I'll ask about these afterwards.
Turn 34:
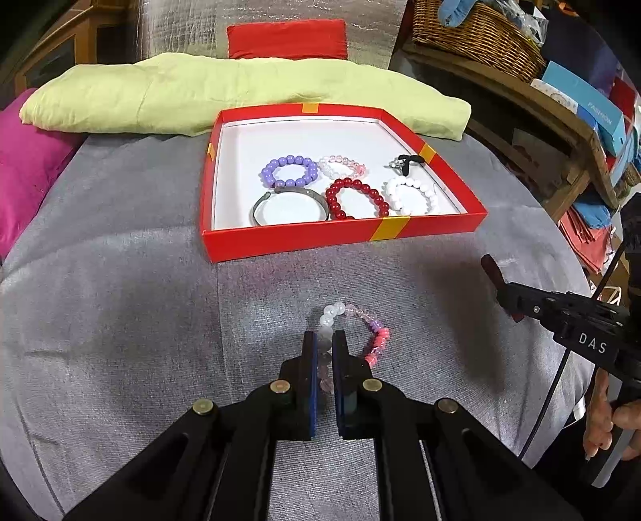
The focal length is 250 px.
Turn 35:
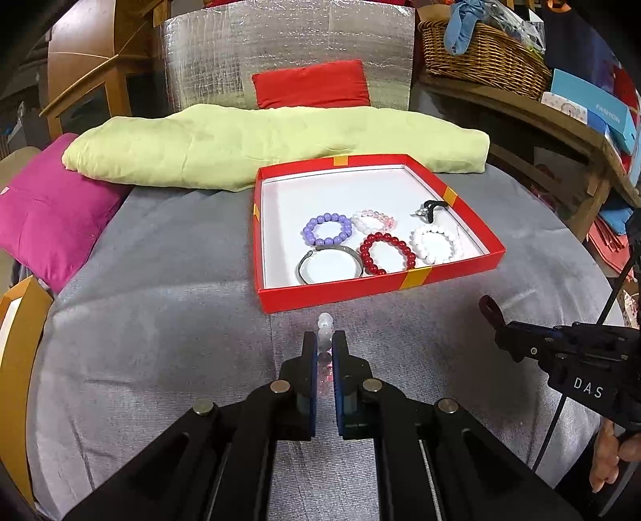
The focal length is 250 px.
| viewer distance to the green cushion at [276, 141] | 37.1 centimeters |
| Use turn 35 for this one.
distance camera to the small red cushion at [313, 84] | 68.3 centimeters |
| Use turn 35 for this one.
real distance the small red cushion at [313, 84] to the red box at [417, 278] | 83.5 centimeters |
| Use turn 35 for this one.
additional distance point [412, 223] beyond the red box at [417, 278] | 7.8 centimeters |
